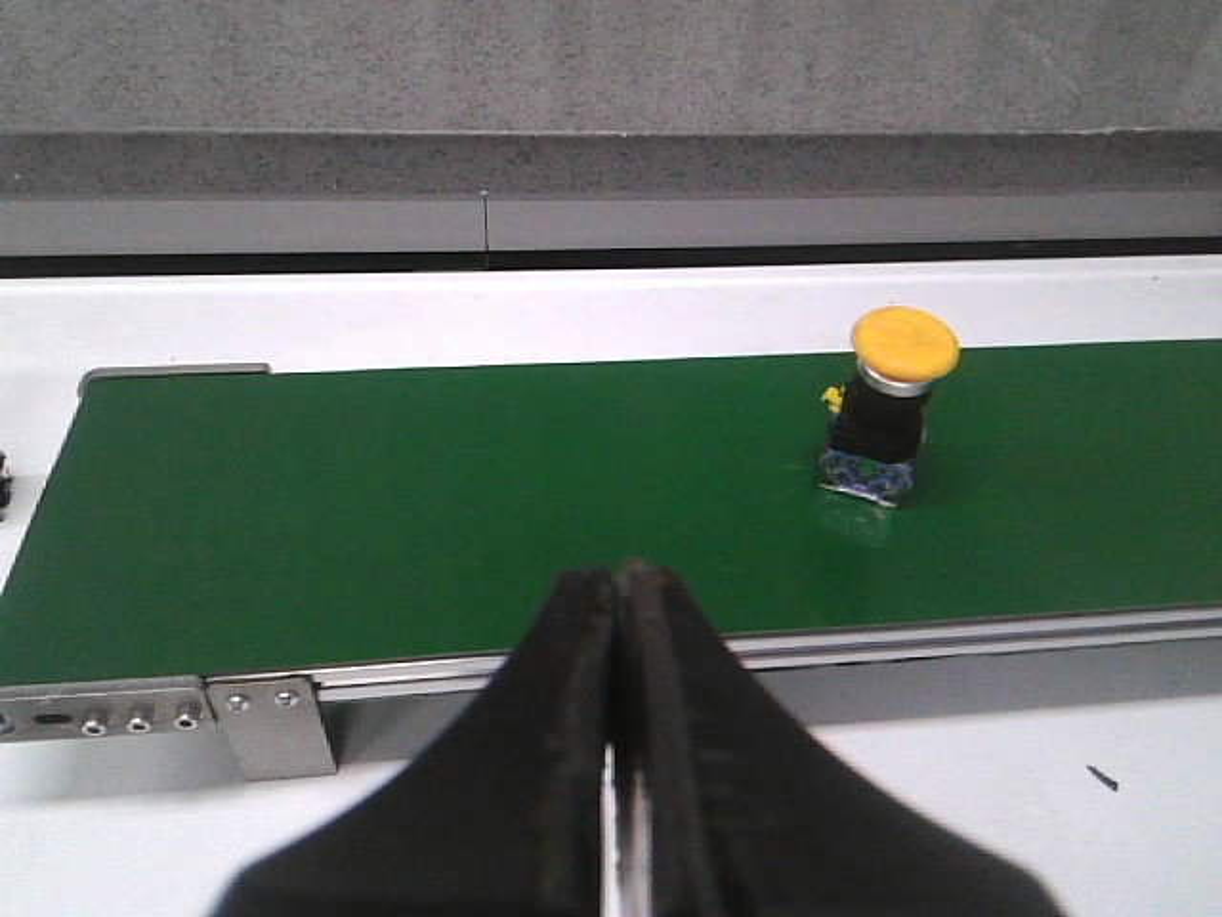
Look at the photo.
<question>Let me know whether the yellow button exceeds 0.022 meters in width. (Y/N)</question>
<answer>Y.</answer>
